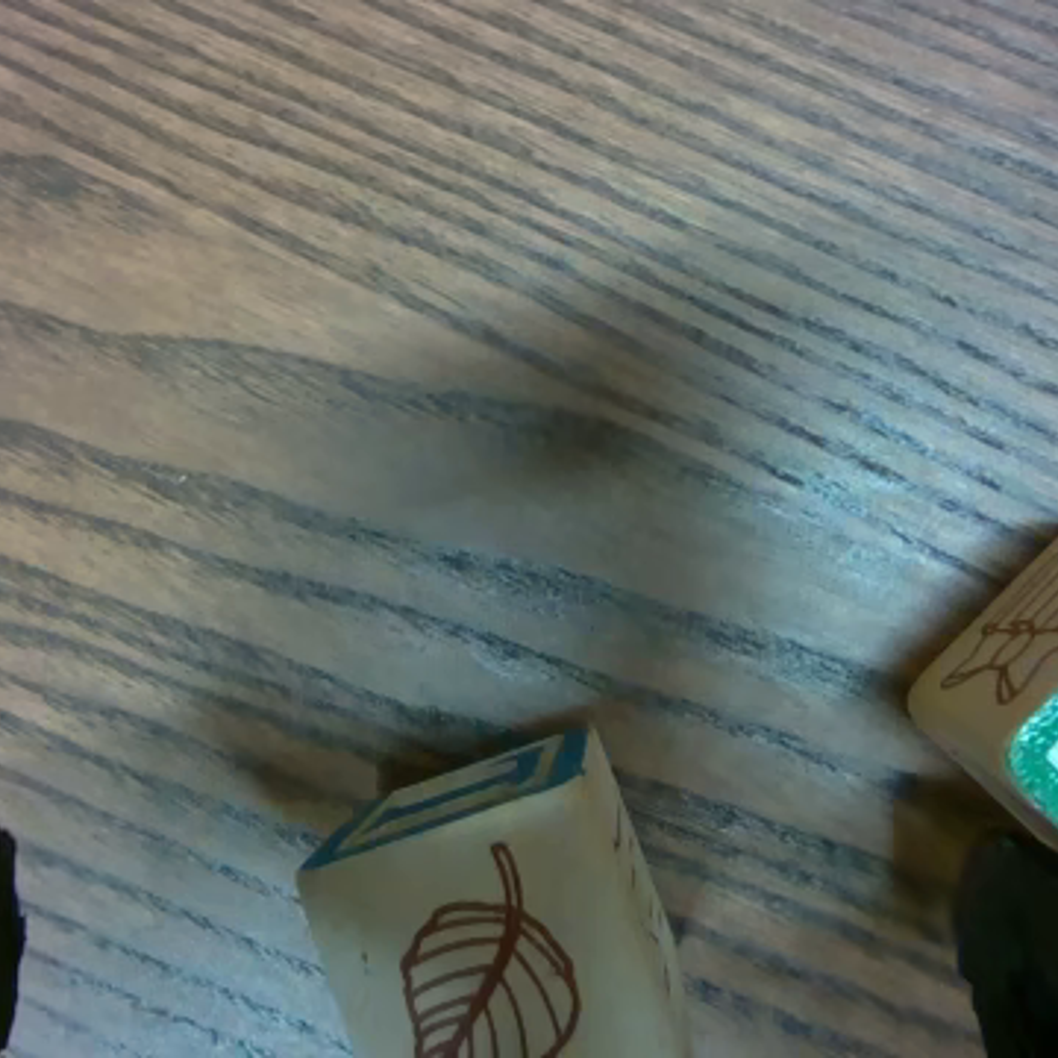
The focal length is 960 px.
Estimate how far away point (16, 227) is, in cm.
12.8
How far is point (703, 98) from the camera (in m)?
0.117
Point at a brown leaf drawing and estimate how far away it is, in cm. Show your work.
Pixel: (495, 1003)
Edge pixels: (403, 971), (557, 944)
Size in pixels = sqrt((557 - 403)**2 + (971 - 944)**2) = 156 px
True size ~ 1.5 cm
Distance = focal length * true size / size in pixels = 960 * 1.5 / 156 = 9.2 cm
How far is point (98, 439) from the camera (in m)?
0.126
